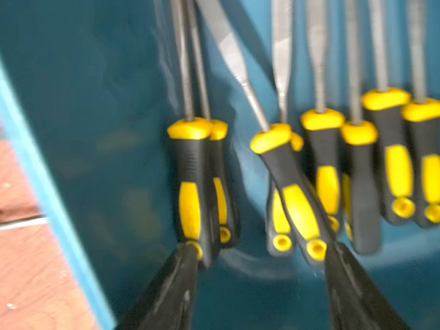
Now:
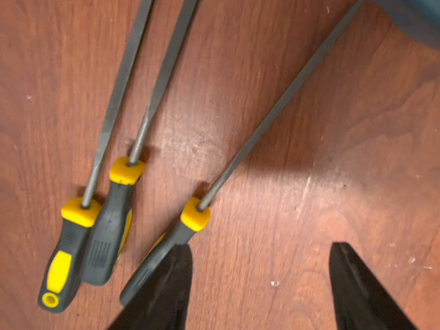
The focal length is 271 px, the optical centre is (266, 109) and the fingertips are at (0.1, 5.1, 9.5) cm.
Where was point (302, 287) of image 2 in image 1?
[31, 319]
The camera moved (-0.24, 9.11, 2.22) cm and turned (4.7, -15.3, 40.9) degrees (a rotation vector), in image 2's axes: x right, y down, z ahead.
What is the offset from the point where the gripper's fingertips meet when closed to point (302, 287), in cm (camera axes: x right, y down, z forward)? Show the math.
Match in image 1: (31, 319)
Lens distortion: small
Corrected for the turn = (31, 319) rotated by (-4.7, 15.3, -40.9) degrees = (302, 411)
Shift in y = 411 - 287 = 124 px
Pixels from centre = 411 - 109 = 302 px
Depth = (focal length · move down - pixels from centre · move ahead) / shift = (271 · 9.11 - 302 · 2.22) / 124 = (2468.81 - 670.44) / 124 = 1798.37 / 124 = 14.5 cm
Right of the camera ≈ 1.9 cm
Down from the camera ≈ 8.9 cm
Offset = (right, down, depth) - fingertips = (1.9, 8.9, 14.5) - (0.1, 5.1, 9.5) = (1.8, 3.8, 5.0) cm
Would the fingertips close on that exact spot? no
